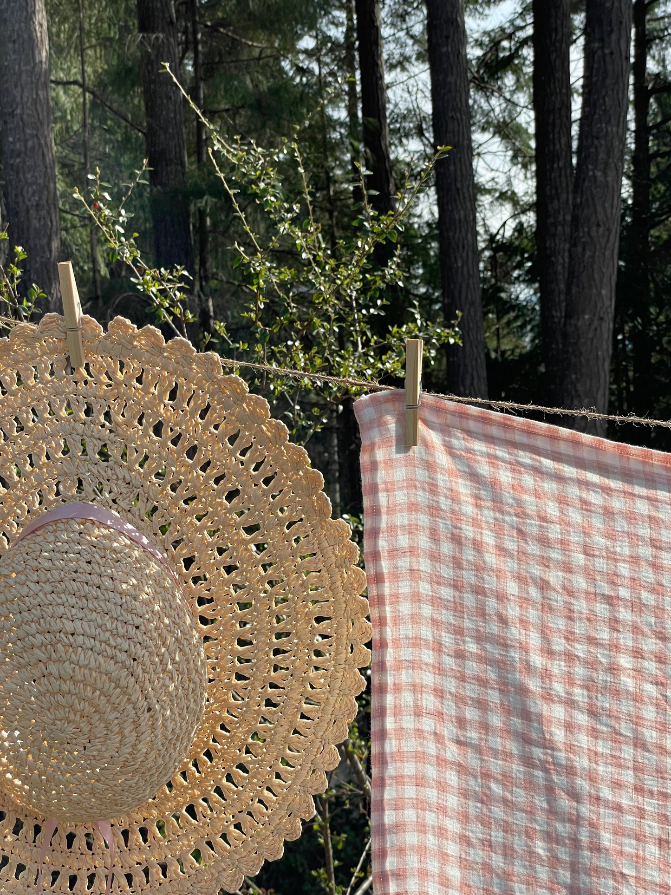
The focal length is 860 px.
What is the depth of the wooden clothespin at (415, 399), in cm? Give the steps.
Edge pixels: (414, 339), (411, 447)
Actual size ≈ 13.3 cm
Apparent size = √((414 − 411)² + (447 − 339)²) = 108 px
Distance = focal length × actual size ÷ apparent size = 860 × 13.3 ÷ 108 = 105.9 cm
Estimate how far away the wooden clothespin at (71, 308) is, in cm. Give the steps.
Edge pixels: (66, 261), (79, 367)
Actual size ≈ 13.3 cm
Apparent size = √((79 − 66)² + (367 − 261)²) = 107 px
Distance = focal length × actual size ÷ apparent size = 860 × 13.3 ÷ 107 = 106.9 cm
